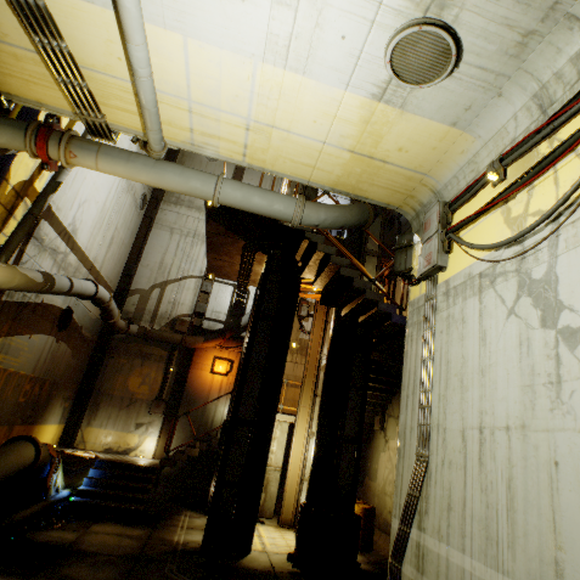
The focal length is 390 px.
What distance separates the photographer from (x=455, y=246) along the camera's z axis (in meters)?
5.52

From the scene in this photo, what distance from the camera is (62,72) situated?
5.58 meters

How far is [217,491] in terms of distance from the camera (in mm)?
10150

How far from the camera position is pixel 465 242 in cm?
503

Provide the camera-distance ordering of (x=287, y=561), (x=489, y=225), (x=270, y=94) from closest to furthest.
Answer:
(x=489, y=225)
(x=270, y=94)
(x=287, y=561)

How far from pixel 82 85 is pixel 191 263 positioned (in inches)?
522

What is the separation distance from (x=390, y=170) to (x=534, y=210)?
269 centimetres

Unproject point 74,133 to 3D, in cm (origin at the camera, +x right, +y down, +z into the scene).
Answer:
(-361, -267, 687)

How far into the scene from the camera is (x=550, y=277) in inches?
141

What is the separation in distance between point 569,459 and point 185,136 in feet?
21.6

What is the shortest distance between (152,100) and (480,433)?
6.00 meters

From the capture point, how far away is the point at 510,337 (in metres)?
3.96

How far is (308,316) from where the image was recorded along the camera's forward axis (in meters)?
18.9

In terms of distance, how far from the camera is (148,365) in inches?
673

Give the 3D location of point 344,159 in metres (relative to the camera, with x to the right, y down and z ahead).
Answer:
(0.91, -2.13, 6.24)

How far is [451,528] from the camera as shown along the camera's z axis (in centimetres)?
423

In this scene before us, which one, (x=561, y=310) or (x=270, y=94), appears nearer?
(x=561, y=310)

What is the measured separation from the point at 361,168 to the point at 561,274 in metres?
3.70

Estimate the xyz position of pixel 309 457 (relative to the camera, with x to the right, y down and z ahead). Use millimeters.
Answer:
(791, 6222, 14579)

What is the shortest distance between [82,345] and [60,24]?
41.5 ft

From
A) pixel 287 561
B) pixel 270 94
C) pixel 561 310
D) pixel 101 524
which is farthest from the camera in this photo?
pixel 101 524

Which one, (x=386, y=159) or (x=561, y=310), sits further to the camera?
(x=386, y=159)

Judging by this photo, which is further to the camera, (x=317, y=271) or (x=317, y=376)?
(x=317, y=376)
